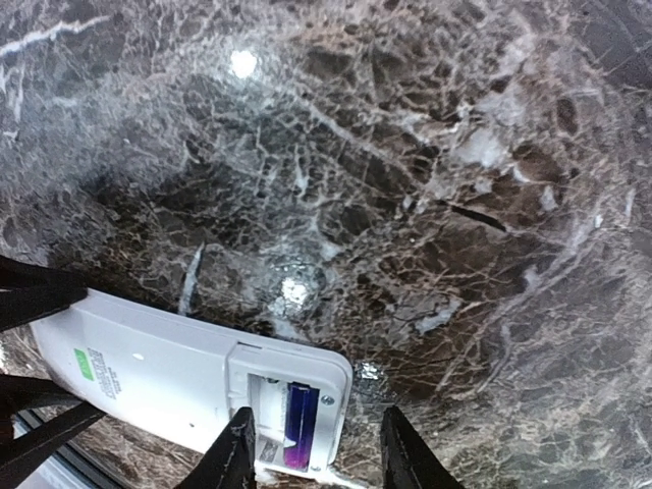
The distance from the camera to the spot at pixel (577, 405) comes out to 94mm.
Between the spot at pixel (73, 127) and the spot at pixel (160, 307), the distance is 79mm.
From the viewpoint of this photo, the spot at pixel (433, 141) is 86mm away.
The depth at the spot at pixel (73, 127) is 109mm.
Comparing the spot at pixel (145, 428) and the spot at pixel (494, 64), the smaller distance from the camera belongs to the spot at pixel (494, 64).
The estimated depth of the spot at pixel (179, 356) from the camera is 97mm.
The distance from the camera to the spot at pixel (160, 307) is 118mm.
